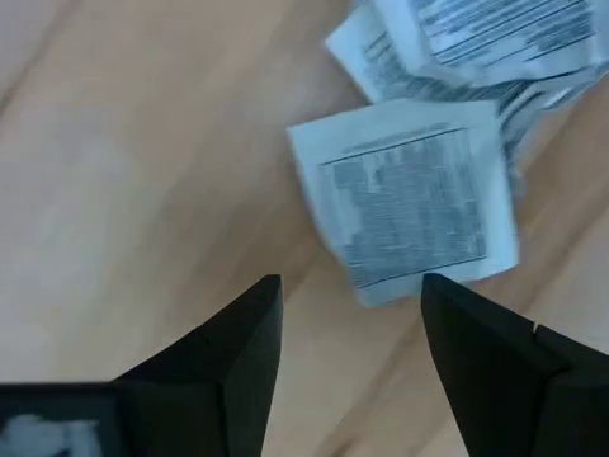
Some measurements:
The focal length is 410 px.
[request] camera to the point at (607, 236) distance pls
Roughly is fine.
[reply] approx. 11cm
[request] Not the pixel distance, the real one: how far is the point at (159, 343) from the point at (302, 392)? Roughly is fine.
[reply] approx. 4cm
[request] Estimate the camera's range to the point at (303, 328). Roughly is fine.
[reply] approx. 12cm
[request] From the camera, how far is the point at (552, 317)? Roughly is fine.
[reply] approx. 11cm
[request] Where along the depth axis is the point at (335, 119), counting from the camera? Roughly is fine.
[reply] approx. 10cm
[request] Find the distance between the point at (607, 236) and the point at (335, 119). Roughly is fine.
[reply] approx. 8cm
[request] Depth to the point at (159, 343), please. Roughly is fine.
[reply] approx. 12cm
